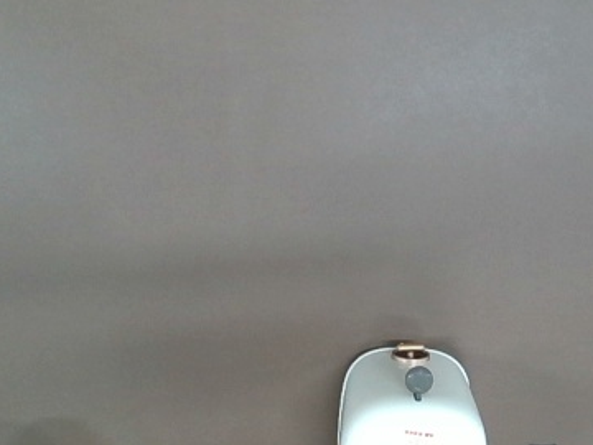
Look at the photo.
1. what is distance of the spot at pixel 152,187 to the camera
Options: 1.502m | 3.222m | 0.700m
0.700m
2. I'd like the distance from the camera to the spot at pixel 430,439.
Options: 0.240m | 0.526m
0.526m
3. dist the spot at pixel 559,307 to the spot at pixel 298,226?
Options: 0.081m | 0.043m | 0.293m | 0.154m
0.293m
